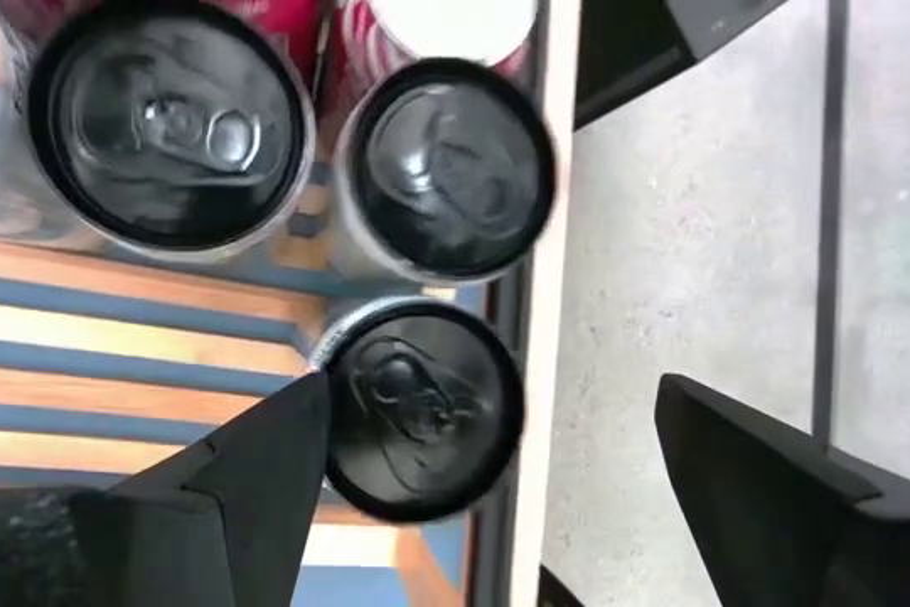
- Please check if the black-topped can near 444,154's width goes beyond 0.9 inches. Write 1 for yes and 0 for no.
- 1
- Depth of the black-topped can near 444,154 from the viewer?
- 130 millimeters
